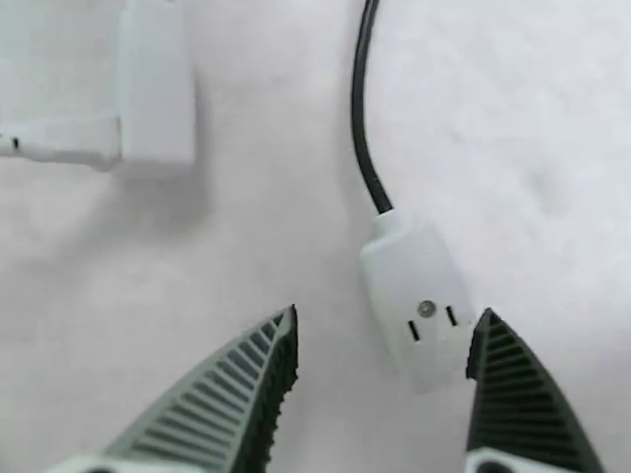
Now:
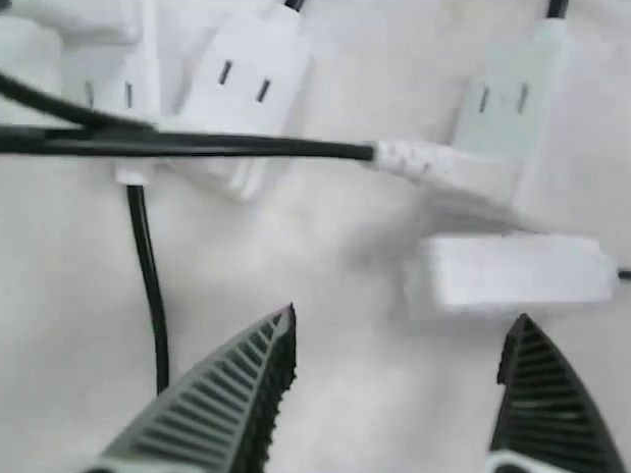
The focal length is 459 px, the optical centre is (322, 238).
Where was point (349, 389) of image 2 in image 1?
[125, 358]
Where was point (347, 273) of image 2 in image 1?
[88, 254]
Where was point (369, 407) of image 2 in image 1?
[148, 367]
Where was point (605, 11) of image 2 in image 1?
out of view
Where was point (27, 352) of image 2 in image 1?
out of view
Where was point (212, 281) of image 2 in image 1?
out of view
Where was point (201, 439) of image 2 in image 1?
on the gripper
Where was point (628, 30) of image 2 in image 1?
out of view
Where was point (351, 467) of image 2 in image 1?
hidden
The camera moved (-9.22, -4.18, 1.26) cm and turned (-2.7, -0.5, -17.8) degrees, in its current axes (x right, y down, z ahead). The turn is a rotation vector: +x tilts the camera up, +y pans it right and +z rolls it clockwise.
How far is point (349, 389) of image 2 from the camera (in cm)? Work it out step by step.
Same point in image 1: (125, 358)
Lens distortion: small
With the camera's turn undone = (125, 358) rotated by (2.7, 0.5, 17.8) degrees = (108, 271)
Disparity in x = 108 − 349 = -241 px
Pixels from centre = 108 − 322 = -214 px
Depth = (focal length × move right − pixels from centre × move ahead) / disparity = (459 × (-9.22) − (-214) × 1.26) / (-241) = (-4231.98 − (-269.64)) / (-241) = -3962.34 / (-241) = 16.4 cm
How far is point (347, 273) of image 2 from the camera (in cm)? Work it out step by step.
Same point in image 1: (88, 254)
Lens distortion: small
With the camera's turn undone = (88, 254) rotated by (2.7, 0.5, 17.8) degrees = (102, 161)
Disparity in x = 102 − 347 = -245 px
Pixels from centre = 102 − 322 = -220 px
Depth = (focal length × move right − pixels from centre × move ahead) / disparity = (459 × (-9.22) − (-220) × 1.26) / (-245) = (-4231.98 − (-277.2)) / (-245) = -3954.78 / (-245) = 16.1 cm
